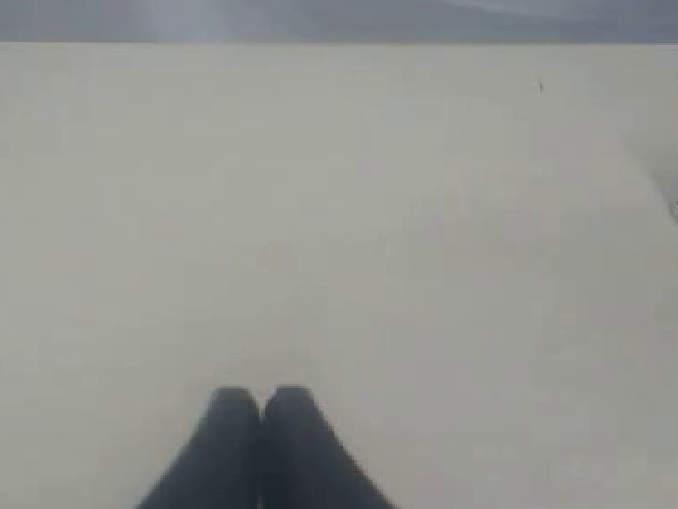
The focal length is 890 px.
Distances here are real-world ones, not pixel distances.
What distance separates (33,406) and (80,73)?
33.8cm

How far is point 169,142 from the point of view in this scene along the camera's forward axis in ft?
1.846

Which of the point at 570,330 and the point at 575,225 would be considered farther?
the point at 575,225

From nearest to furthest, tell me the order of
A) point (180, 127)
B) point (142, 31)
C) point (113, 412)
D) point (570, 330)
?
point (113, 412) < point (570, 330) < point (180, 127) < point (142, 31)

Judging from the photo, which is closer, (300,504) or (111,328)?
(300,504)

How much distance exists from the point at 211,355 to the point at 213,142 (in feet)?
0.665

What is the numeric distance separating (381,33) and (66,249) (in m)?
0.448

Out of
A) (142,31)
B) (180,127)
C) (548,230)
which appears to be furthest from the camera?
(142,31)

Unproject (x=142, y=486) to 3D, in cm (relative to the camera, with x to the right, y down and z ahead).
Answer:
(-7.6, 8.9, 34.1)

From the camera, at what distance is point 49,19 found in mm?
772

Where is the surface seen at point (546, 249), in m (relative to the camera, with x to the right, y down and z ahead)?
(0.110, -0.003, 0.489)

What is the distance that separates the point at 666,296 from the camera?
461mm

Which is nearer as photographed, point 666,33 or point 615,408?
point 615,408

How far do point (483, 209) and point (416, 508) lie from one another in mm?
219

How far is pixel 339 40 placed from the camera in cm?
81.7

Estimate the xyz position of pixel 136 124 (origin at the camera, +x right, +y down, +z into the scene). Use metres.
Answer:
(-0.134, -0.087, 0.581)

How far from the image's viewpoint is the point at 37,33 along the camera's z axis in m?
0.779

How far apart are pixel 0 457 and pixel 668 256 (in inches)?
13.69

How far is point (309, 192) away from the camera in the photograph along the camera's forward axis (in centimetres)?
52.1

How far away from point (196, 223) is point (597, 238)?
219 millimetres

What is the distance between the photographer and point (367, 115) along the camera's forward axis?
1.995 ft

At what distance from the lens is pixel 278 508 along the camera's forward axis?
8.6 centimetres

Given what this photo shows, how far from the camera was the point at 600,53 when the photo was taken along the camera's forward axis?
71.6cm
